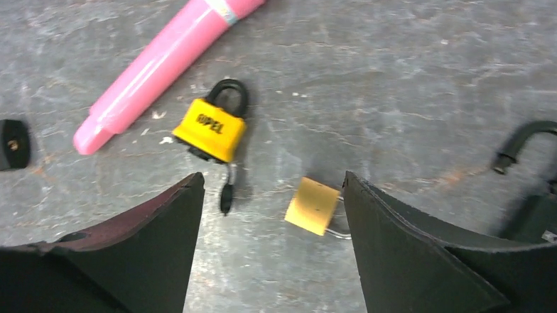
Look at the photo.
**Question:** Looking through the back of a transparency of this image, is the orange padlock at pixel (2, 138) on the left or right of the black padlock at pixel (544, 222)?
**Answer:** right

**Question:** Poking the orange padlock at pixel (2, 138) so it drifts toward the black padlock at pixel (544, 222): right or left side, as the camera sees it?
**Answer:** left

